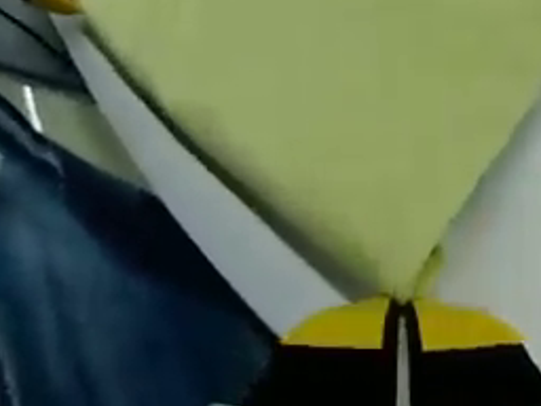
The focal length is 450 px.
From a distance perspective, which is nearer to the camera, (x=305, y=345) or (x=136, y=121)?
(x=305, y=345)

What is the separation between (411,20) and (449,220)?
0.09 meters

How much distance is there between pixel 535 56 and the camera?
0.14m

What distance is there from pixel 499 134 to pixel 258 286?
0.343 ft

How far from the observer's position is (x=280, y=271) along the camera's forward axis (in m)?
0.17

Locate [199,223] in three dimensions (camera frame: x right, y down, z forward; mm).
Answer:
(-32, 10, 199)

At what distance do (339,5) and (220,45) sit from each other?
0.228ft

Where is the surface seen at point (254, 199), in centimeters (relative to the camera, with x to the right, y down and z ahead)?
(-0.7, -0.1, 18.7)

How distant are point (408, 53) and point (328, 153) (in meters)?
0.05

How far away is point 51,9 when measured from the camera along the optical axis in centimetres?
33.5

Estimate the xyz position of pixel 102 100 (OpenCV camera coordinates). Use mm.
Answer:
(-117, -62, 287)

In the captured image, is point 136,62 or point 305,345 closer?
point 305,345

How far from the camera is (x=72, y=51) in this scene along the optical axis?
0.35 meters

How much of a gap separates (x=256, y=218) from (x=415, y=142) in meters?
0.07

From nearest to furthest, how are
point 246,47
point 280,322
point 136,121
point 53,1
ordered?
1. point 280,322
2. point 246,47
3. point 136,121
4. point 53,1

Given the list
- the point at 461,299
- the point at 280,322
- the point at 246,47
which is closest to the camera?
the point at 461,299

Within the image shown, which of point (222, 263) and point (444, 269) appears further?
point (222, 263)

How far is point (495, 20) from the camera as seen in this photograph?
0.15m

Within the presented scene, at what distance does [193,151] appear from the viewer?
22.1cm

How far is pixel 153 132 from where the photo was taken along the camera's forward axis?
0.24 meters

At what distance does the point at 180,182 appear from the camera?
0.700ft

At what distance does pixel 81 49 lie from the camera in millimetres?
342
